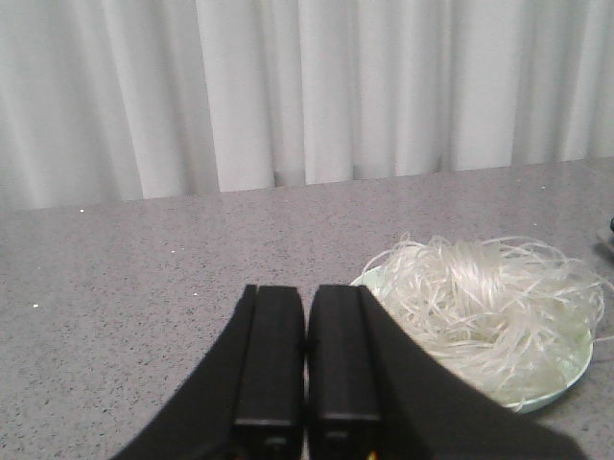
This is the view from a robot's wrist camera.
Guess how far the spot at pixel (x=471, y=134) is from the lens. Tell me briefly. Around 716 mm.
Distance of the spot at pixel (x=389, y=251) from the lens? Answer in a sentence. The depth is 506 mm.
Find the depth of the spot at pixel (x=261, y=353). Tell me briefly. 87 mm from the camera.
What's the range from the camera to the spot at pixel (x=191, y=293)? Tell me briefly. Depth: 460 mm.
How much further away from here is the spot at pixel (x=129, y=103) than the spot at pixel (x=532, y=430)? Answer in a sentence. My estimate is 587 mm.
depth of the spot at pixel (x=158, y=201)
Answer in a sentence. The spot at pixel (x=158, y=201) sits about 695 mm away.
